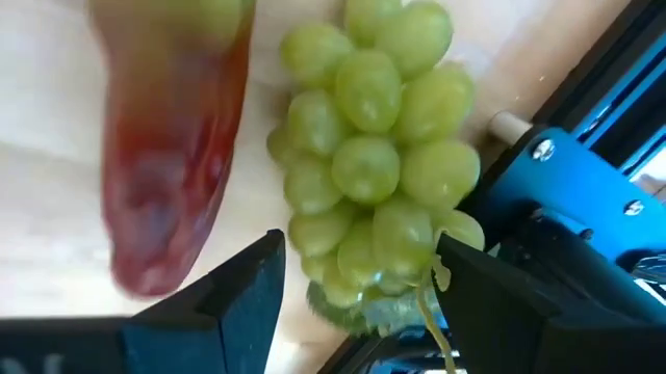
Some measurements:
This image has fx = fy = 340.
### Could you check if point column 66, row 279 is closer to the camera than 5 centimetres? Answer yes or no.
No.

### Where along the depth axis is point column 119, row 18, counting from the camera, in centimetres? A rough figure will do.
9 centimetres.

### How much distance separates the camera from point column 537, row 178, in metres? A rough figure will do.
0.15 metres.

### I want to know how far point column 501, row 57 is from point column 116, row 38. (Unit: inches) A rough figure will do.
5 inches.

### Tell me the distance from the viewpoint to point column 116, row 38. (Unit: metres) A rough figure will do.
0.09 metres.

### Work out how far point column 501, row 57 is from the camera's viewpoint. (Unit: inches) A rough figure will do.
5 inches.

